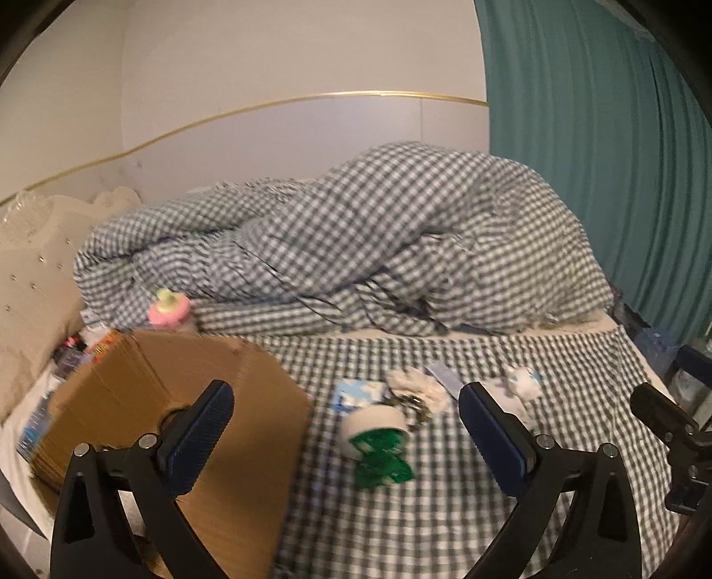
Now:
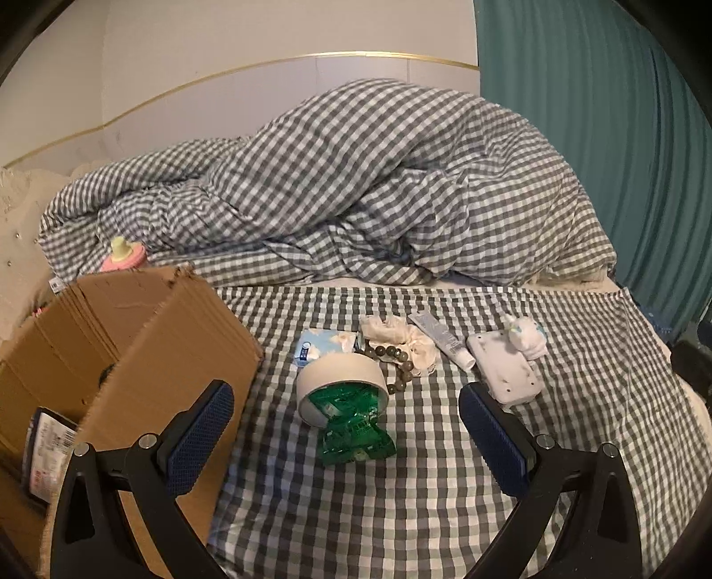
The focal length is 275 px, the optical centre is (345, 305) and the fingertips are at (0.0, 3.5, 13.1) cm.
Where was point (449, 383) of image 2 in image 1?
[457, 422]
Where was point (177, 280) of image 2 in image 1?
[243, 350]
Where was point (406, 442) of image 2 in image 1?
[423, 470]
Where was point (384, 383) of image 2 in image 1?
[406, 424]
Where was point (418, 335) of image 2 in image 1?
[433, 384]
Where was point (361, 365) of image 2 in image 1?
[390, 415]
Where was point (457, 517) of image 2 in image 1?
[461, 526]
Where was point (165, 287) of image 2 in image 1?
[230, 354]
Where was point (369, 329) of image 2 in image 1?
[393, 381]
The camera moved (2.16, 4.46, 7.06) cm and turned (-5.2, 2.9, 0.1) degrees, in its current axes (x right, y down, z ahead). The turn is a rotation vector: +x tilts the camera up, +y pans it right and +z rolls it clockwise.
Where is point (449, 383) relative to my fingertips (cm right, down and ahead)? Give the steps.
Match in image 1: (457, 422)
Lens distortion: too large to triangulate
Estimated depth ≈ 28.2 cm
Right of the camera ≈ 11.5 cm
Down from the camera ≈ 8.7 cm
Offset = (right, down, depth) - fingertips = (11.5, 8.7, 28.2) - (0.0, 3.5, 13.1) = (11.5, 5.2, 15.1) cm
Would the fingertips close on that exact spot? no
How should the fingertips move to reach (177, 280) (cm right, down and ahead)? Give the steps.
Match in image 1: (243, 350)
Lens distortion: too large to triangulate
Estimated depth ≈ 20.6 cm
Right of the camera ≈ -14.6 cm
Down from the camera ≈ -2.2 cm
Offset = (right, down, depth) - fingertips = (-14.6, -2.2, 20.6) - (0.0, 3.5, 13.1) = (-14.6, -5.7, 7.5) cm
Would the fingertips close on that exact spot? no
